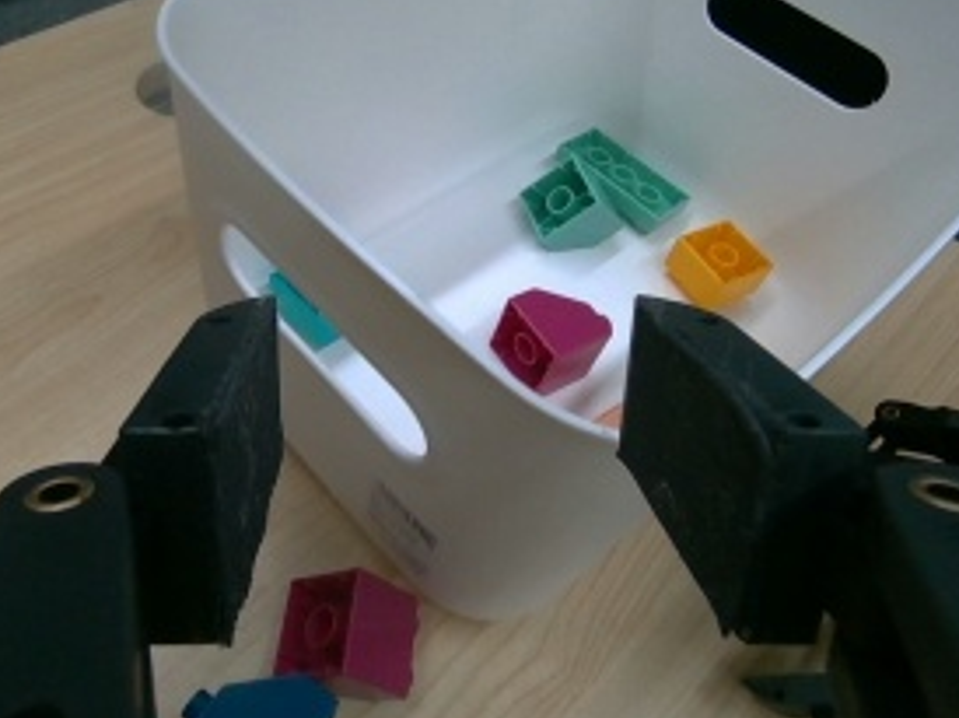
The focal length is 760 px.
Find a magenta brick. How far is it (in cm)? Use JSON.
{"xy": [348, 635], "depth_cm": 22.1}
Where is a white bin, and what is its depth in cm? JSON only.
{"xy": [400, 50], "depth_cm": 28.7}
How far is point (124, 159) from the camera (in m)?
0.369
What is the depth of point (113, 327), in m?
0.311
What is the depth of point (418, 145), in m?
0.336
